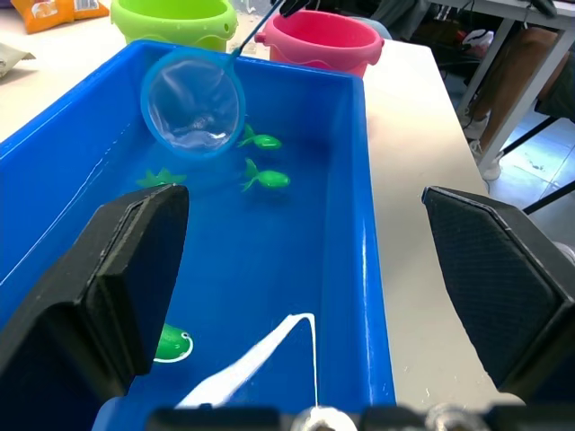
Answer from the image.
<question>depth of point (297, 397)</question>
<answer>16.1 centimetres.</answer>
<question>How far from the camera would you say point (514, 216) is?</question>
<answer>7.0 centimetres.</answer>
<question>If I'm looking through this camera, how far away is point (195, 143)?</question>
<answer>26.9 centimetres.</answer>
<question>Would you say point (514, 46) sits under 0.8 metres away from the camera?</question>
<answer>Nope.</answer>
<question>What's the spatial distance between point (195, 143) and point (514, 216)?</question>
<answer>23.7 centimetres.</answer>
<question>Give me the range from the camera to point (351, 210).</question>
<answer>18.2 centimetres.</answer>
